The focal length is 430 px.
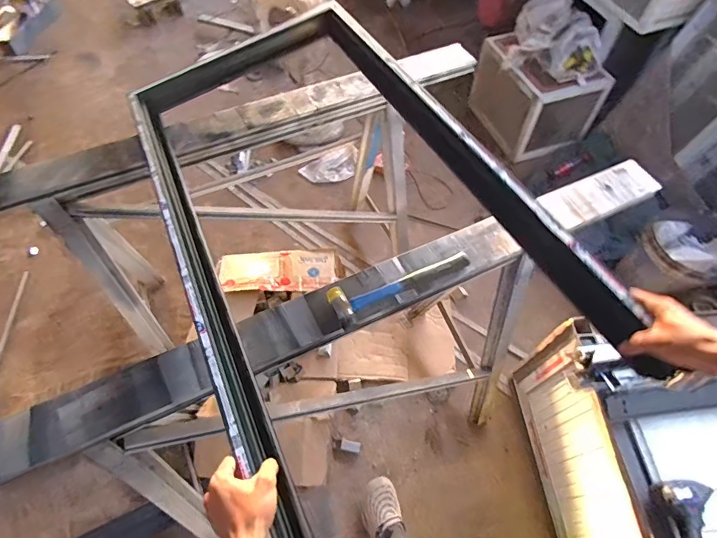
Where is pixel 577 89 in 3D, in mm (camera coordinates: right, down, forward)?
(917, -746, 1837)

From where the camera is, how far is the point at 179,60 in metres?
2.449

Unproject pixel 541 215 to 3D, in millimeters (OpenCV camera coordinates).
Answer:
(294, -85, 700)

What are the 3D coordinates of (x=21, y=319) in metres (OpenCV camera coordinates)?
(-1.306, 0.197, 1.658)

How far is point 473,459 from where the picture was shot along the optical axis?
142.4 cm

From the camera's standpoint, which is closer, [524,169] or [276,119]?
[276,119]

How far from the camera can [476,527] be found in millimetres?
1316

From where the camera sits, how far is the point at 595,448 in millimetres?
1092

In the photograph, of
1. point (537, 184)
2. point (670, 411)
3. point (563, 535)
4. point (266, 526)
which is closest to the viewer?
point (266, 526)

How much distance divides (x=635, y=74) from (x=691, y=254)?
79.4 cm

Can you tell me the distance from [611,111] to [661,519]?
1.603 metres

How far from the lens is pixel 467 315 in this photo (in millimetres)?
1742

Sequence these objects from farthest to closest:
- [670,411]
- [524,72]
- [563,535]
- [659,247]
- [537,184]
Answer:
[537,184], [524,72], [659,247], [563,535], [670,411]

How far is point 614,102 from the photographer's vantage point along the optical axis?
1.849 meters

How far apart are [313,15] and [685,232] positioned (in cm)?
142.6

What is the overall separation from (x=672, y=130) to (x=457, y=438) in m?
1.493

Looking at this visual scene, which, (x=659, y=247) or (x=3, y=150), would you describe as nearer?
(x=659, y=247)

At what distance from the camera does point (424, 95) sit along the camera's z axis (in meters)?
0.892

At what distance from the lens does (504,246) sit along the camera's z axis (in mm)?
923

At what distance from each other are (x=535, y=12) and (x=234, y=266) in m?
1.583

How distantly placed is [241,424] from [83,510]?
119.4 centimetres

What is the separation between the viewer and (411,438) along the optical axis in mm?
1460

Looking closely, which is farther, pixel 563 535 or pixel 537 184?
pixel 537 184
